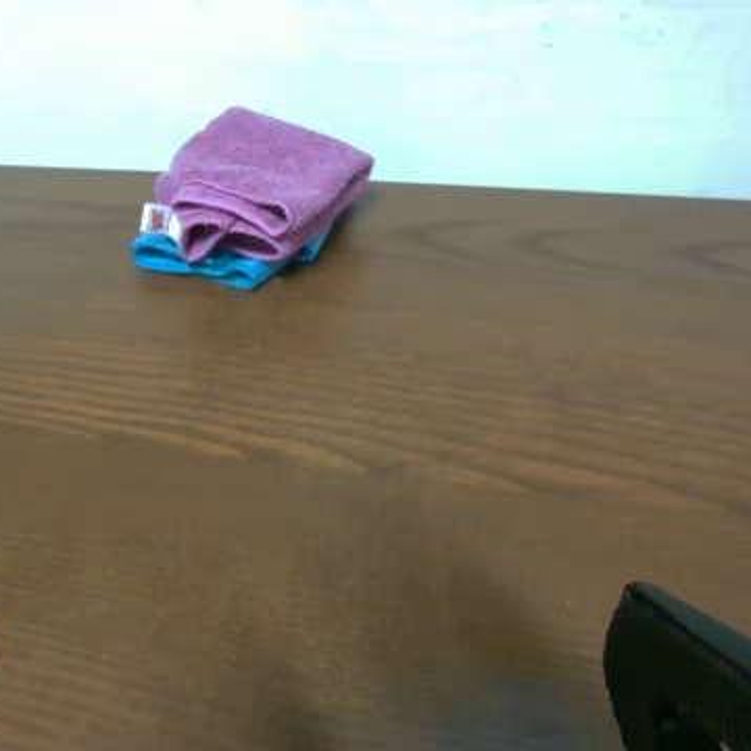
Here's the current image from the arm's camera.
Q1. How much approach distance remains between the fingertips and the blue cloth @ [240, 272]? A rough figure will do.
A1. 38 cm

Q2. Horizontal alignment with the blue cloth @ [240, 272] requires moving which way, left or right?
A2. left

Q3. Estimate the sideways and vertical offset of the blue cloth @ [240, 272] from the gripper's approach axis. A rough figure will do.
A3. left by 3 cm; down by 7 cm

